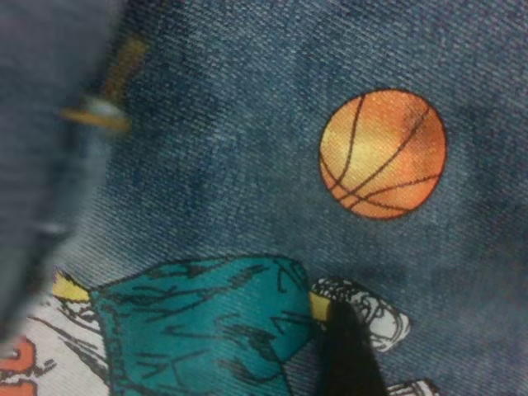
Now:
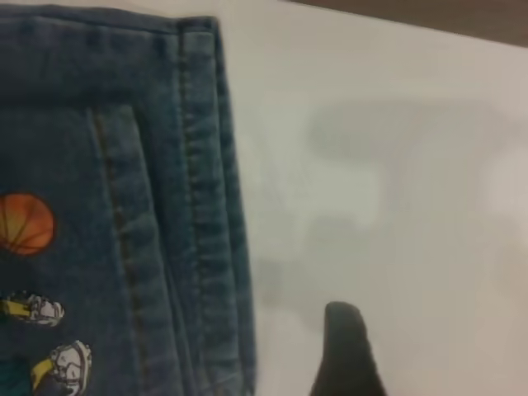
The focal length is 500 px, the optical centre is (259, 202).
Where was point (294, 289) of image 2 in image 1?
out of view
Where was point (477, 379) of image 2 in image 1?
out of view
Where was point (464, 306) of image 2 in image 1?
out of view
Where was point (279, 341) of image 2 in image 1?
out of view
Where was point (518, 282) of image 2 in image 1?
out of view
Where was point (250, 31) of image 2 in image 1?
out of view
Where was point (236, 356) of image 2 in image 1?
on the gripper
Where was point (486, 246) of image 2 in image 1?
out of view
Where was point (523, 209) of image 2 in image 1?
out of view
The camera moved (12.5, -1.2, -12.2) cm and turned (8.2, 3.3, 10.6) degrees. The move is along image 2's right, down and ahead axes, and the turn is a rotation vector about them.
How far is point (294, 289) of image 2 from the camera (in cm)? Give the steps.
Match in image 1: out of view, so can't triangulate
Depth by eye: about 26.5 cm
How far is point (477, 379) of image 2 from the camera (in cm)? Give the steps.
Match in image 1: out of view, so can't triangulate
Depth by eye: about 26.4 cm
